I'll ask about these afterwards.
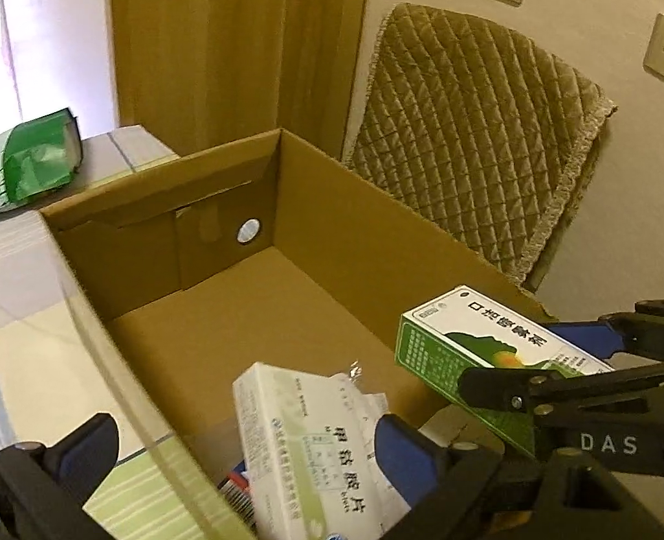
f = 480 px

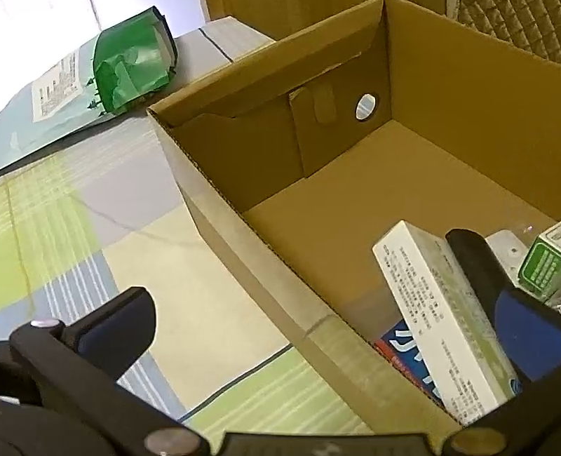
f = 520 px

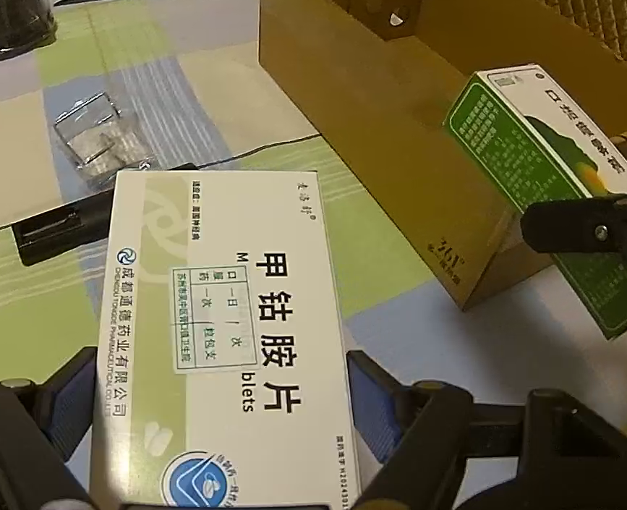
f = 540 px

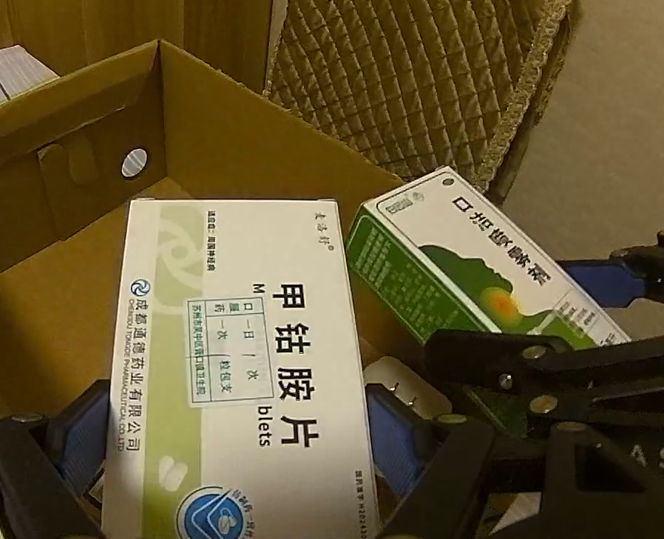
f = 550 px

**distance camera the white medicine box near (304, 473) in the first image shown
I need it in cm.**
approx. 21.9cm

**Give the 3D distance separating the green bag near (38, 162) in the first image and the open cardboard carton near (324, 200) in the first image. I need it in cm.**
approx. 31.6cm

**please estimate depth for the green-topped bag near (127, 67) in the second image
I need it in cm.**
approx. 51.4cm

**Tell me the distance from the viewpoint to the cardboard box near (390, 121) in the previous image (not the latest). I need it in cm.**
approx. 36.7cm

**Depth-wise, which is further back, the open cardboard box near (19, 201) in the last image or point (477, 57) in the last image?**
point (477, 57) in the last image

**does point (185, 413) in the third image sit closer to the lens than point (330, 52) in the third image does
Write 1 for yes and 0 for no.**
1

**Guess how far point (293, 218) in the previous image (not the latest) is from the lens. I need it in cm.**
approx. 17.0cm

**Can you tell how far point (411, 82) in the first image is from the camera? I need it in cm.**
approx. 77.2cm

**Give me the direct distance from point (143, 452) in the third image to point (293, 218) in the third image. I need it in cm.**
approx. 8.5cm

